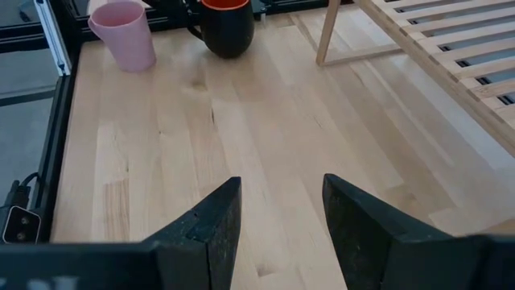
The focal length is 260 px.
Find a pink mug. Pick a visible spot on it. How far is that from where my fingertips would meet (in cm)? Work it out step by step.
Where the fingertips would meet: at (282, 189), depth ≈ 10.9 cm
Pink mug: at (127, 27), depth ≈ 43.7 cm
Forward = object depth − fingertip depth = 43.7 − 10.9 = 32.8 cm
Right of the fingertips ≈ -22.8 cm
Down from the fingertips ≈ -21.5 cm
Straight-line distance = √(forward² + right² + down²) = √(32.8² + (-22.8)² + (-21.5)²) = 45.4 cm
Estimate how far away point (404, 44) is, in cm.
30.0
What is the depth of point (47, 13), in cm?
47.3
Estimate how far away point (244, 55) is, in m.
0.540
